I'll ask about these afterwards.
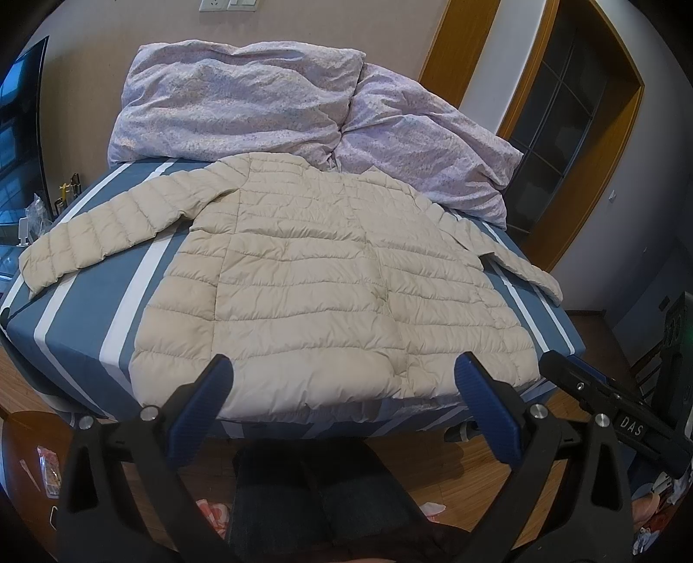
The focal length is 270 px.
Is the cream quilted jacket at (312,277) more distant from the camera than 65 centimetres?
No
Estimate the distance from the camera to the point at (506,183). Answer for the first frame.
75 centimetres
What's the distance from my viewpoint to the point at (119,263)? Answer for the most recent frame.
27 centimetres
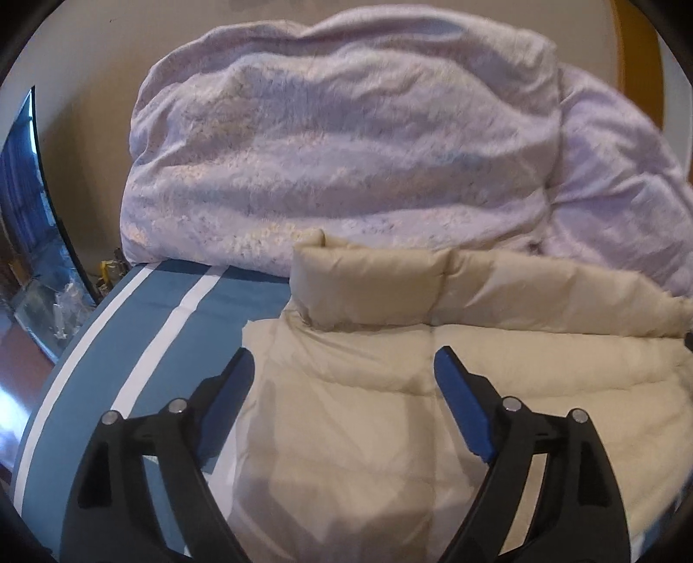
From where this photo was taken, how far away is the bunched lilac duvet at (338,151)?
25 centimetres
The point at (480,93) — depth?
20 centimetres
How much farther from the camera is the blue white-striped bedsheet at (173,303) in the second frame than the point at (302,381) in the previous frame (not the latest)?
6 centimetres
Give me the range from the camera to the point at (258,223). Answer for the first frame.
37 centimetres
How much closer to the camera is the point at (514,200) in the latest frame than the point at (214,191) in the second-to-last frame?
14 centimetres
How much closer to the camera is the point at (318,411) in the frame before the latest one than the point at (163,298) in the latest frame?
6 centimetres
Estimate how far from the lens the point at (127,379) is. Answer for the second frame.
19 centimetres
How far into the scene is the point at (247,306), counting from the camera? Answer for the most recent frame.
27 centimetres
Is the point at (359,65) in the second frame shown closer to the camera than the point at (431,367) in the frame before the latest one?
Yes
